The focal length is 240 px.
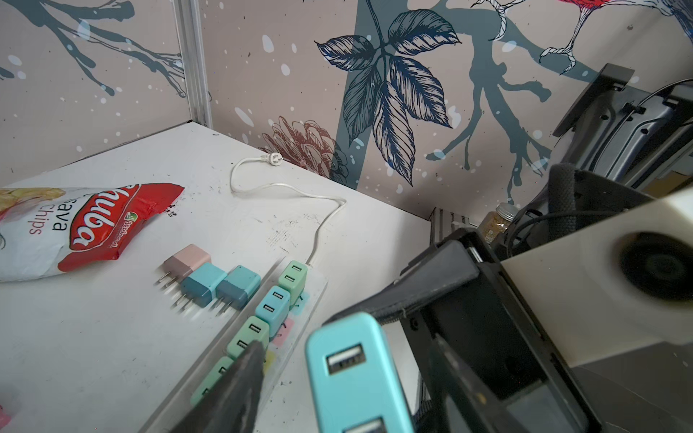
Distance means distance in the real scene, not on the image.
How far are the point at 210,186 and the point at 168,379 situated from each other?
338 mm

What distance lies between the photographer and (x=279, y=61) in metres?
0.572

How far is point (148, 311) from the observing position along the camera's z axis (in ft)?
1.024

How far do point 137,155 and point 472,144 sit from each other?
731 mm

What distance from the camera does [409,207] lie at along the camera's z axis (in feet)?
2.219

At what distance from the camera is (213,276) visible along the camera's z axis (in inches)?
13.37

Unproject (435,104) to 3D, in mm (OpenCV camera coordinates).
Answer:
(190, -209, 512)

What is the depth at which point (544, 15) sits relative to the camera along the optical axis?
39.3cm

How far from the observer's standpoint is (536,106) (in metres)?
0.462

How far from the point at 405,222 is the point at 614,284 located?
0.492 meters

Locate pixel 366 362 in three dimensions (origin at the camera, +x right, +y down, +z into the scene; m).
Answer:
(0.007, 0.043, 0.074)

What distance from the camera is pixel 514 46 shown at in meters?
0.424

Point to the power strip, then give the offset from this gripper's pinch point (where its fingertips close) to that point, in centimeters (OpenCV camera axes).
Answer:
(316, 296), offset (-4.0, 6.4, 25.5)

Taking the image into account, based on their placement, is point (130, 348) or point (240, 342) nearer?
point (240, 342)

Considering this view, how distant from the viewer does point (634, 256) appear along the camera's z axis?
7.7 cm

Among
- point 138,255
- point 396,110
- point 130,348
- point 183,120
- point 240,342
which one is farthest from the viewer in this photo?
point 183,120

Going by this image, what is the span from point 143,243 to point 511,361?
1.556 ft

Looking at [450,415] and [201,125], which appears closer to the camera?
[450,415]
